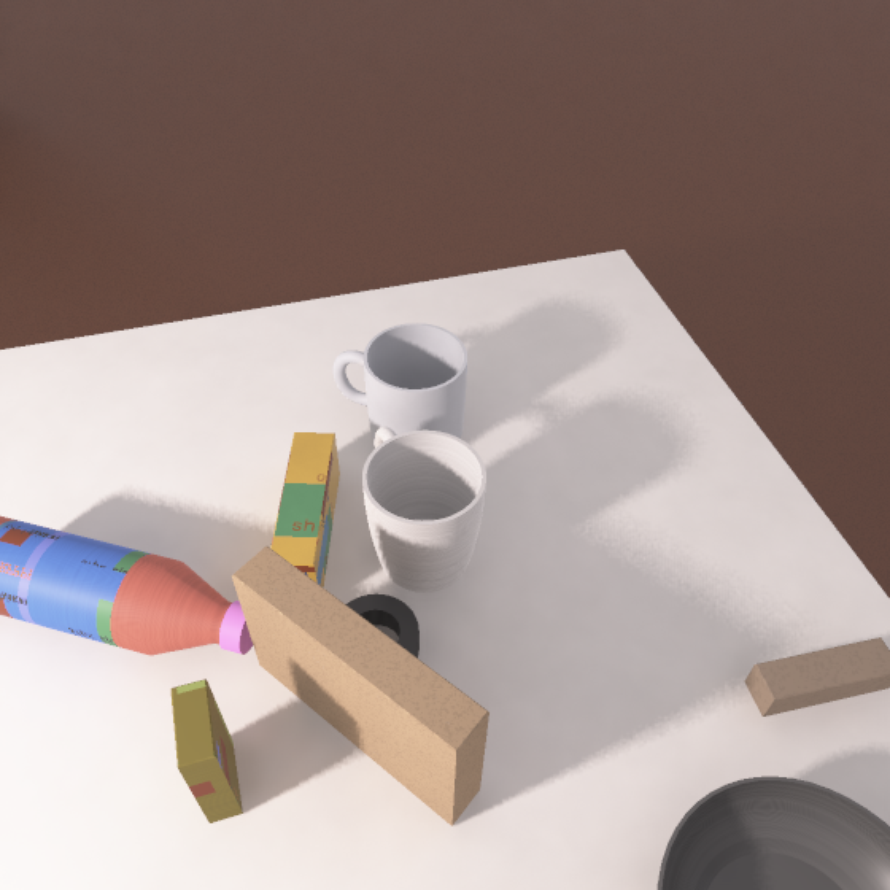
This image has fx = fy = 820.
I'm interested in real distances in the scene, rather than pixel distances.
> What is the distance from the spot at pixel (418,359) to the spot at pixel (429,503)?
roughly 0.13 m
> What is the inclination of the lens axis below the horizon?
roughly 47°
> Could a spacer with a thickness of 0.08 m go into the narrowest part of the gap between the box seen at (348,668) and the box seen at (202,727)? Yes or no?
no
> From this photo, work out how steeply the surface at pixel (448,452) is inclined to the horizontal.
roughly 89°
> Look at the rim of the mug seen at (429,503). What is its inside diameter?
roughly 0.07 m
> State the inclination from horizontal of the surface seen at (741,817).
roughly 44°
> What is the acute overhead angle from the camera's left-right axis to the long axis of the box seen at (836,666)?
roughly 13°
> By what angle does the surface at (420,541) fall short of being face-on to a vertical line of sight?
roughly 88°
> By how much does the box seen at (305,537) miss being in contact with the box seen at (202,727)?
roughly 0.09 m
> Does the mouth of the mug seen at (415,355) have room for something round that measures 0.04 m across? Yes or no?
yes
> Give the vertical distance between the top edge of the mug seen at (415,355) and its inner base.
roughly 0.07 m
